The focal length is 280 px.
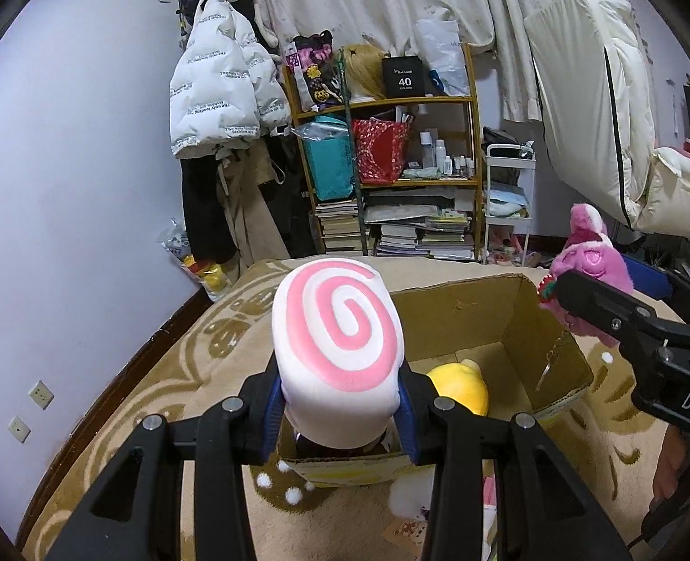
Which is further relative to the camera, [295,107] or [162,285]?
[162,285]

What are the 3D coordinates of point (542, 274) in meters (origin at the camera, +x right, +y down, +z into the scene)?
(0.373, -0.011, 0.425)

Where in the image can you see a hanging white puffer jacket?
(225, 90)

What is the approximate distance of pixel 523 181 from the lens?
104.4 cm

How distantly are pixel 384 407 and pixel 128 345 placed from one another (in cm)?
122.6

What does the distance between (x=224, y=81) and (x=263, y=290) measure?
679mm

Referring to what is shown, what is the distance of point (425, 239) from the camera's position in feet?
3.69

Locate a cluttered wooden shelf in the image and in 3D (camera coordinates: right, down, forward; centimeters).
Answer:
[431, 99], at (31.0, -63.7, 79.3)

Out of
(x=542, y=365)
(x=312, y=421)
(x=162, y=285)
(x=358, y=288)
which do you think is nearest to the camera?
(x=312, y=421)

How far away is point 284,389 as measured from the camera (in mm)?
89

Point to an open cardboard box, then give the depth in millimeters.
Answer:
[536,324], 230 millimeters

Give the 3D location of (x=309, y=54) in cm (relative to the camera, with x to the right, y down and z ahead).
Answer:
(-12.2, -80.6, 73.9)

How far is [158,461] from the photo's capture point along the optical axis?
0.155 feet

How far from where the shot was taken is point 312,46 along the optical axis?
72.6cm

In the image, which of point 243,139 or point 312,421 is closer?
point 312,421

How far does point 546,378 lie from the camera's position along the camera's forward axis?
0.686 feet

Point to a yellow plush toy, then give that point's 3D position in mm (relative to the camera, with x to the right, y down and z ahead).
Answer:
[460, 384], at (108, 97, 229)

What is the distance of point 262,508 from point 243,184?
3.485 feet

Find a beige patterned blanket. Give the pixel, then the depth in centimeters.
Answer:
[198,364], 37.6 centimeters

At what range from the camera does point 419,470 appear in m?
0.17

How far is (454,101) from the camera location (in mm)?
783

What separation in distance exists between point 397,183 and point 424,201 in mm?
155
